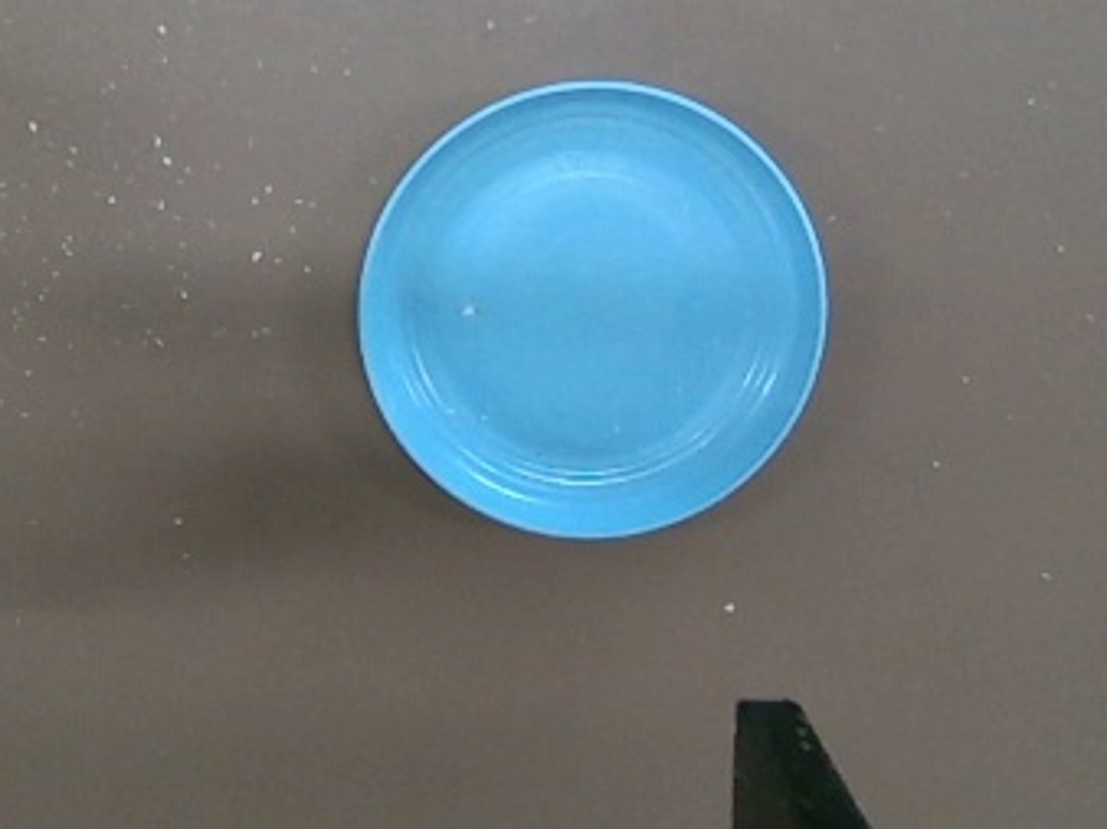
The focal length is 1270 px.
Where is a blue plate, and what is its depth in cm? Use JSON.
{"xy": [591, 270], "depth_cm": 55.3}
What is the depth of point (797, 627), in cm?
58.7
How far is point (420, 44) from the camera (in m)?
0.544
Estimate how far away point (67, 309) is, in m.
0.561
